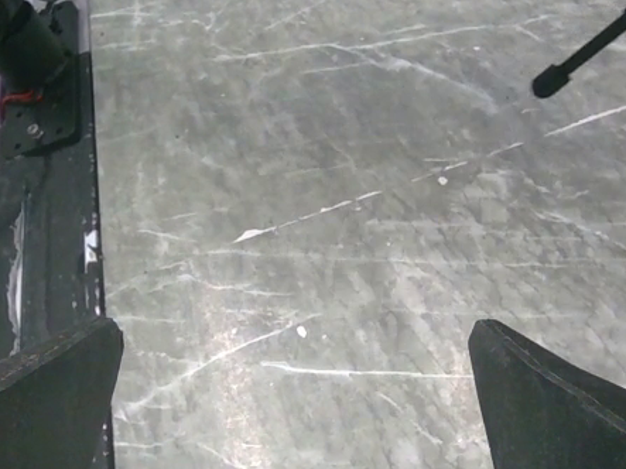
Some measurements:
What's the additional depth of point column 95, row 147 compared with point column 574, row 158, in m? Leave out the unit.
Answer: 0.121
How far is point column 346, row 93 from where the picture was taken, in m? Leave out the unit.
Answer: 0.491
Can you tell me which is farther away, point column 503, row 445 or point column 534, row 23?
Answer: point column 534, row 23
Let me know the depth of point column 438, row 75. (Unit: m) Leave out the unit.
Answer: 0.477
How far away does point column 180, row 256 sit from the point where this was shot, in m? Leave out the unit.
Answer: 0.445
